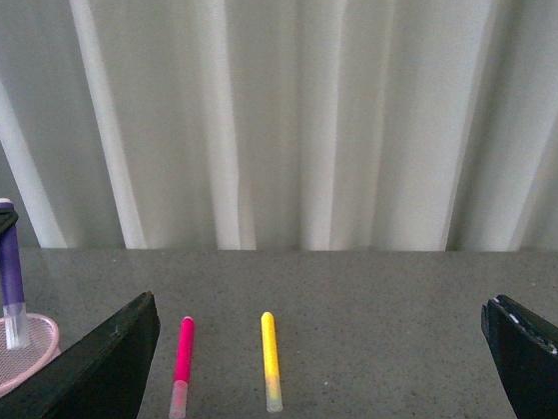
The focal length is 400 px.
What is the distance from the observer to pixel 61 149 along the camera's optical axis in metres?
0.603

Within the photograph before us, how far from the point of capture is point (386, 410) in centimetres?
39.2

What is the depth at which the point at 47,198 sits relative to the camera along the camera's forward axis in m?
0.608

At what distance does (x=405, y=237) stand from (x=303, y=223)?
17.2 centimetres

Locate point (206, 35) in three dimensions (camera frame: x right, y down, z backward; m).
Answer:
(-0.091, -0.216, -0.497)

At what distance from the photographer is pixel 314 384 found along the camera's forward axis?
42.0 centimetres

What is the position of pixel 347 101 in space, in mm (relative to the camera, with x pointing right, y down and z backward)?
(93, -145, -536)

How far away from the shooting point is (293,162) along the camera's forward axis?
2.005ft

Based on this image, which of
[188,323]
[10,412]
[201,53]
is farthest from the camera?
[201,53]

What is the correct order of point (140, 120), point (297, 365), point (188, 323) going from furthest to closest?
point (140, 120) > point (188, 323) > point (297, 365)

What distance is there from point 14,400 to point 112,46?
0.519m

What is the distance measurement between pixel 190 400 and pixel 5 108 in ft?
1.463

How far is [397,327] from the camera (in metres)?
0.491

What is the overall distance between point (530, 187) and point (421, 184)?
5.99 inches

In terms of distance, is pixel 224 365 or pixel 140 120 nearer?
pixel 224 365

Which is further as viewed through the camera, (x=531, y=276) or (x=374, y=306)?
(x=531, y=276)

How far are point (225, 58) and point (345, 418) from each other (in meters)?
0.428

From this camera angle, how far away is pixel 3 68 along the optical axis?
0.509 metres

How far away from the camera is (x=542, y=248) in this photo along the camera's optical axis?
67.1 cm

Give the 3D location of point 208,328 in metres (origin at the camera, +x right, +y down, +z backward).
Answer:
(-0.089, 0.149, -0.495)

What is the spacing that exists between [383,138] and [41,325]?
0.489 m

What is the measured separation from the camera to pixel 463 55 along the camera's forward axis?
0.497m
